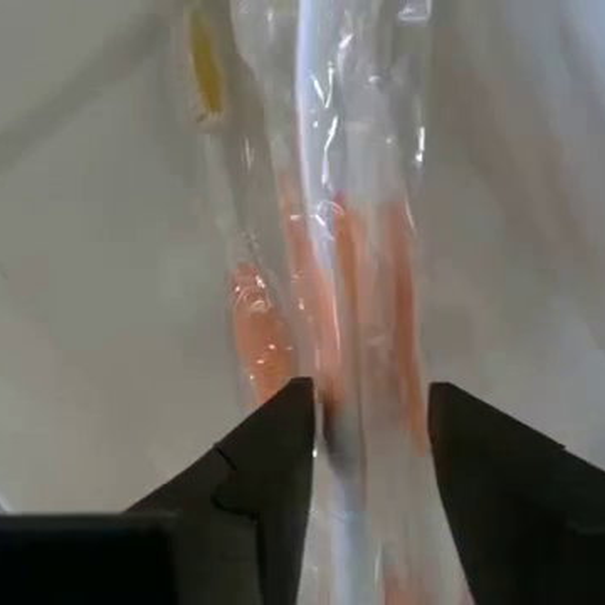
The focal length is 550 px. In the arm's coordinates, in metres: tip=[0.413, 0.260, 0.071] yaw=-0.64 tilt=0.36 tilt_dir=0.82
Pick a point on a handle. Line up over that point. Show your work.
Handle: at (367, 404)
Spot straight below the gripper: (367, 395)
Offset right in the image ≈ 0.000 m
Offset up in the image ≈ -0.002 m
Image right, in the arm's axes = (cos(yaw), sin(yaw)) = (cos(-0.64), sin(-0.64)) = (0.802, -0.597)
Image up, in the arm's axes = (-sin(yaw), cos(yaw)) = (0.597, 0.802)
Move = offset right × image right + offset up × image up = 0.000 × (0.802, -0.597) + (-0.002) × (0.597, 0.802) = (-0.001, -0.002) m
New position = tip + move = (0.413, 0.260) + (-0.001, -0.002) = (0.412, 0.258) m
Distance to move = √((-0.001)² + (-0.002)²) = 0.002 m
Lined up to begin with (within 0.02 m)? 0.002 < 0.02, so yes
